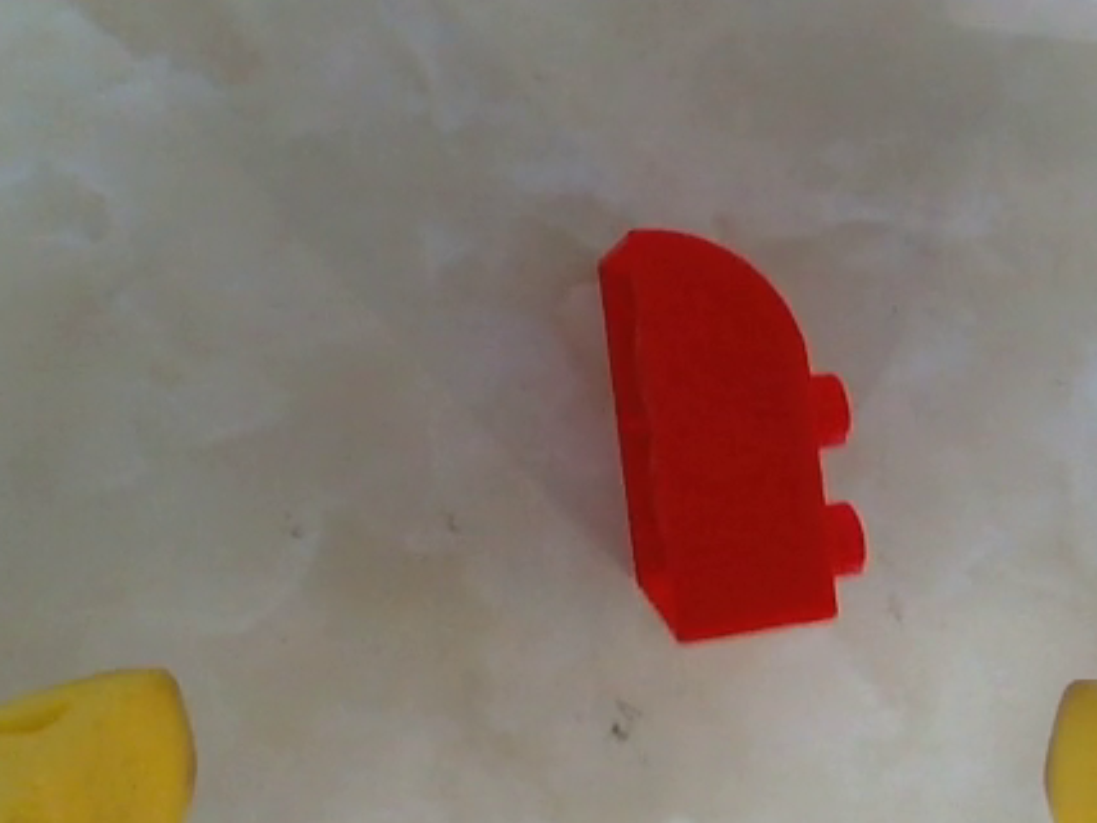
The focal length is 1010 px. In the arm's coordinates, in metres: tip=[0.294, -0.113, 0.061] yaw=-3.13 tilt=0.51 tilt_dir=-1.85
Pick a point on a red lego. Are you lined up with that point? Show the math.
Red lego: at (726, 421)
Spot straight below the gripper: (560, 612)
Gap right in the image ~ 0.015 m
Gap up in the image ~ 0.029 m
Image right, in the arm's axes = (cos(yaw), sin(yaw)) = (cos(-3.13), sin(-3.13)) = (-1.000, -0.012)
Image up, in the arm's axes = (-sin(yaw), cos(yaw)) = (0.012, -1.000)
Move = gap right * image right + gap up * image up = 0.015 * (-1.000, -0.012) + 0.029 * (0.012, -1.000) = (-0.015, -0.029) m
Target = tip + move = (0.294, -0.113) + (-0.015, -0.029) = (0.279, -0.142) m
Length of the move = sqrt((-0.015)**2 + (-0.029)**2) = 0.033 m
Lined up (within 0.02 m)? 0.033 >= 0.02, so no
